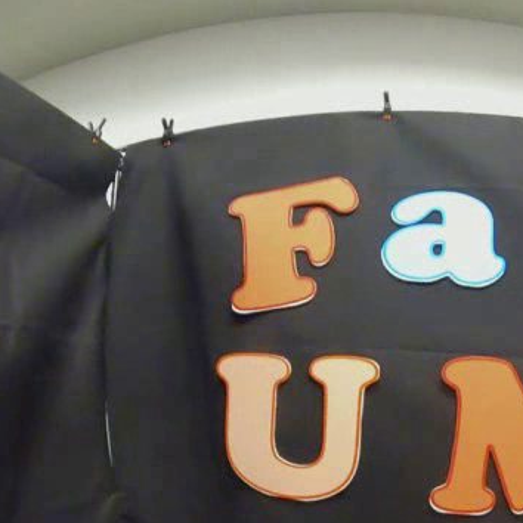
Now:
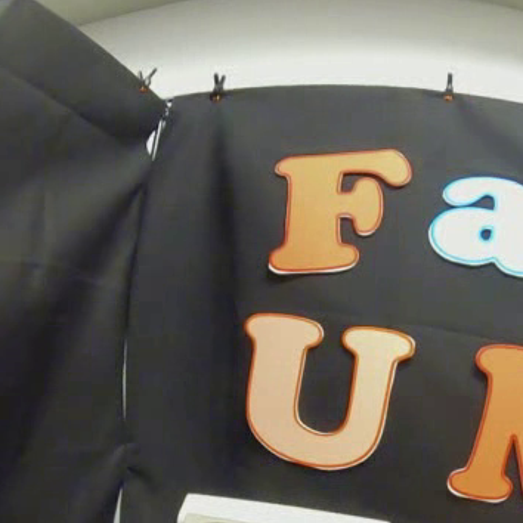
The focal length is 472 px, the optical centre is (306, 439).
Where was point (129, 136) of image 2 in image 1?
[86, 190]
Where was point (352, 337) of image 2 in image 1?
[319, 368]
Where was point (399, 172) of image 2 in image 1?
[346, 198]
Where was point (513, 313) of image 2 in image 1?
[474, 325]
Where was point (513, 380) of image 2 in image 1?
[481, 391]
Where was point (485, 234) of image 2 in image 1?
[436, 249]
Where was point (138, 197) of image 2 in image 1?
[101, 250]
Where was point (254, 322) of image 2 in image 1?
[224, 364]
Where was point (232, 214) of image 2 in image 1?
[193, 259]
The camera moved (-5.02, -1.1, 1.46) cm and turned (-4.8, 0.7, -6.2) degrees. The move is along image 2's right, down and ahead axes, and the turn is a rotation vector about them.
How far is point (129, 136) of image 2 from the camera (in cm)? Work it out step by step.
In image 1: (86, 190)
Lens distortion: too large to triangulate
Depth by eye ≈ 80.0 cm
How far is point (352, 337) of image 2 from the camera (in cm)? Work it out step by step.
In image 1: (319, 368)
Lens distortion: too large to triangulate
Depth by eye ≈ 83.8 cm
